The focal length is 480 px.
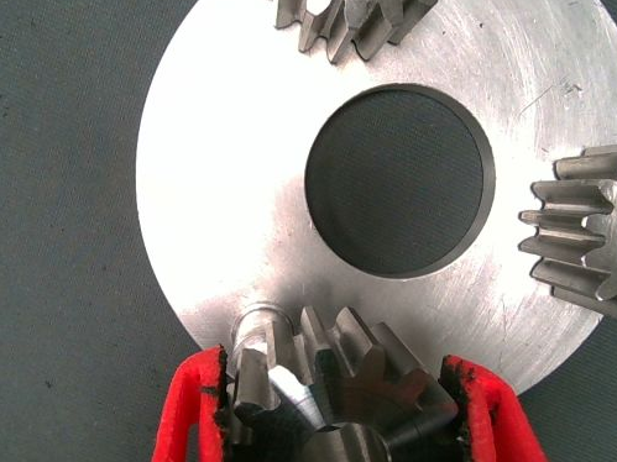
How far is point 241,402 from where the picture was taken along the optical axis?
0.07 metres

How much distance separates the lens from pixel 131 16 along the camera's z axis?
0.424 feet

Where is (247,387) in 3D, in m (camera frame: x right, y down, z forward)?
(-0.010, 0.026, 0.079)

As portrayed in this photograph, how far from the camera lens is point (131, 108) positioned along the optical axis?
0.13 metres

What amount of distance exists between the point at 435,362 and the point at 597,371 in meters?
0.06

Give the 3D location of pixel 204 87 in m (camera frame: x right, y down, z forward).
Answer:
(-0.027, -0.038, 0.127)

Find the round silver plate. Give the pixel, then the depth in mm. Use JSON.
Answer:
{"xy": [226, 197], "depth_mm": 128}

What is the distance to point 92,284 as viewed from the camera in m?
0.13

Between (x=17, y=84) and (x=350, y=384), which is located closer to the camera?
(x=350, y=384)

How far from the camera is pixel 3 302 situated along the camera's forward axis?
5.19 inches

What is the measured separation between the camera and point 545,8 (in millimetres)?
135

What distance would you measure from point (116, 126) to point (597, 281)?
0.424 ft

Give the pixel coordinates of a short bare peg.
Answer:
[255, 320]

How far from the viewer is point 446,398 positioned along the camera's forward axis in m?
0.08

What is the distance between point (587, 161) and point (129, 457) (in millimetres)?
152

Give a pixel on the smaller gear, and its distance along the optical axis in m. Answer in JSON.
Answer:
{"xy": [343, 437], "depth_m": 0.077}

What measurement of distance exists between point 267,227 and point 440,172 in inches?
2.07

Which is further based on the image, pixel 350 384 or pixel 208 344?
pixel 208 344

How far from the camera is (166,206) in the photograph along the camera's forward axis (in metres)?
0.13
